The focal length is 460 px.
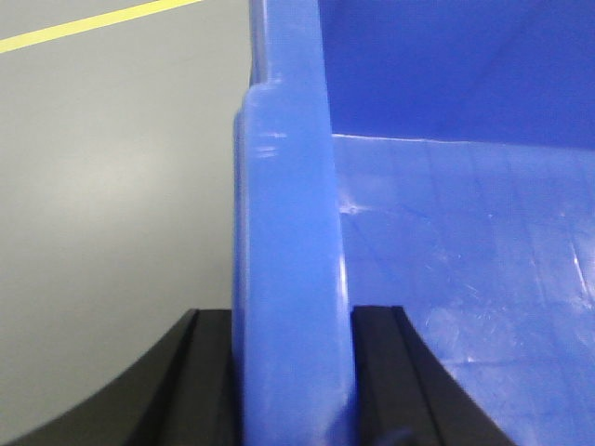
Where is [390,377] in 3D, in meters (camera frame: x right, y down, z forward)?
(0.018, 0.030, 0.079)

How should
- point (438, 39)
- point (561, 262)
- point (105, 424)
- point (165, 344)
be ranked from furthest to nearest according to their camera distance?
point (561, 262) > point (438, 39) > point (165, 344) > point (105, 424)

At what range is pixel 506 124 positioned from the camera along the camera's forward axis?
1.028 ft

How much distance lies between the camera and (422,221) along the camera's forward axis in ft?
0.951

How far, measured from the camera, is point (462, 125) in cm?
31.0

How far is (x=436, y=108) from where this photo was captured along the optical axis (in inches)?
11.55

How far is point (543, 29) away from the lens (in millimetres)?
248

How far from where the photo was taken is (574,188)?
0.354 meters

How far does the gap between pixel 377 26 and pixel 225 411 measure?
7.71 inches

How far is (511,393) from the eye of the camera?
0.891 feet

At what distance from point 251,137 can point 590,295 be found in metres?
0.344

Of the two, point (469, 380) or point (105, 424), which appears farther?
point (469, 380)

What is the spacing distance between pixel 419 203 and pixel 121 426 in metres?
0.255

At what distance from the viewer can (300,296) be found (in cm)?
8.0

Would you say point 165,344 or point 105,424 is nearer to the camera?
point 105,424

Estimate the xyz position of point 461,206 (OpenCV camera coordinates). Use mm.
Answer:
(112, 3, 294)

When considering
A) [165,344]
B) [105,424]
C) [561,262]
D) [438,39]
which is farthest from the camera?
[561,262]

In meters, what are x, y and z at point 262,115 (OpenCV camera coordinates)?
(-0.005, -0.018, 0.093)

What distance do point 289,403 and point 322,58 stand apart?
2.79 inches

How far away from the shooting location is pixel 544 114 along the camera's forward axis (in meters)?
0.317

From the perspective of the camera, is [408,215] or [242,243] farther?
[408,215]

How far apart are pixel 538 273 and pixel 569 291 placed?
3.9 cm
